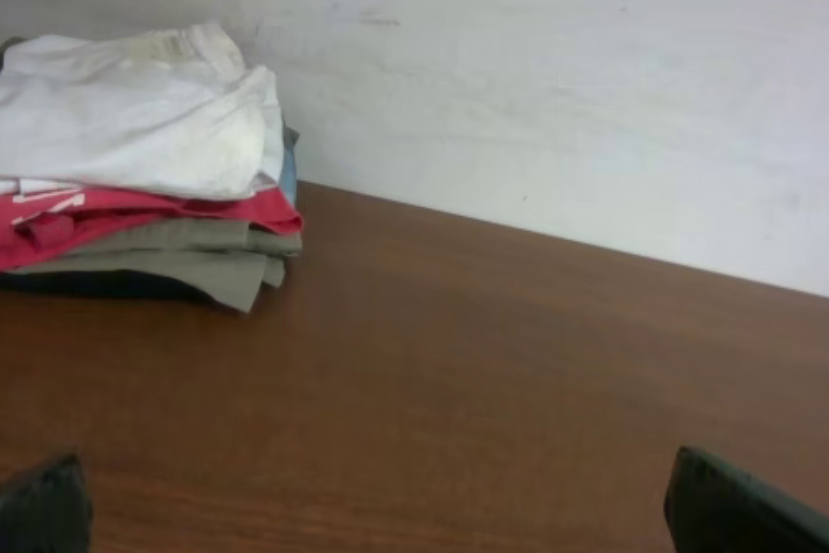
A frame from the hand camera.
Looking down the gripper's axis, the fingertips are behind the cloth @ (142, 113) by 32cm.
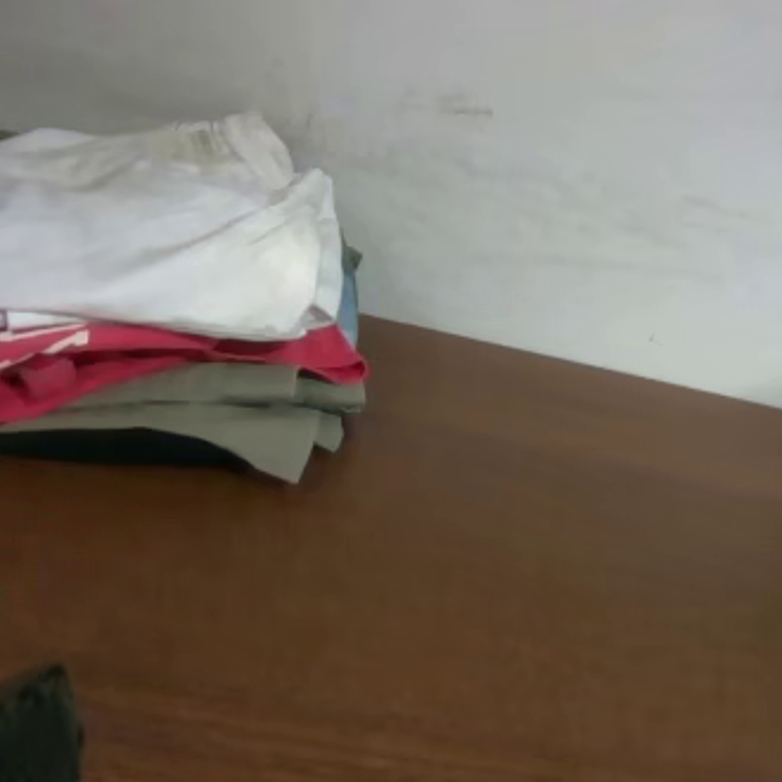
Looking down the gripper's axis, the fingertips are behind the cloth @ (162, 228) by 32cm.
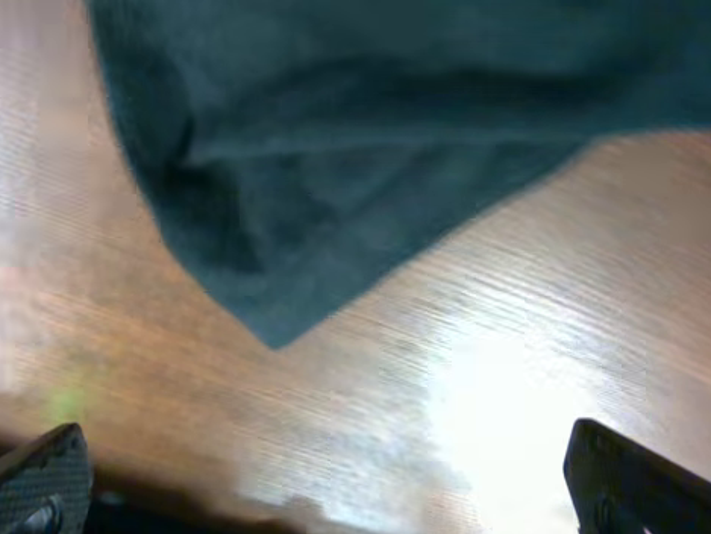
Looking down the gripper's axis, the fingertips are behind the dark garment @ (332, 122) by 8cm.
